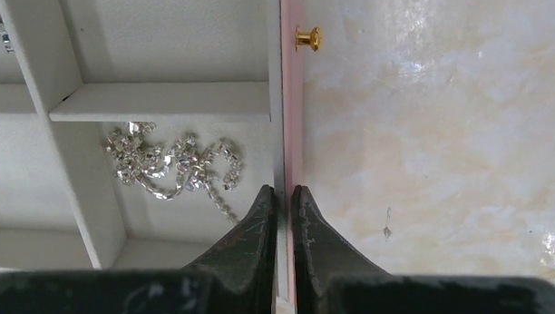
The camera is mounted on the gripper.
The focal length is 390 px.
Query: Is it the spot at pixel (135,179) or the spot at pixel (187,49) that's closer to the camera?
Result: the spot at pixel (187,49)
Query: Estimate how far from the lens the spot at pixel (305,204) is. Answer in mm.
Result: 118 millimeters
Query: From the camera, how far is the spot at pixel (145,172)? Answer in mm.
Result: 202 millimeters
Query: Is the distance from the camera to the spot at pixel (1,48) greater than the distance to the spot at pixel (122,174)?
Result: no
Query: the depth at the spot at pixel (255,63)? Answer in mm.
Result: 164 millimeters
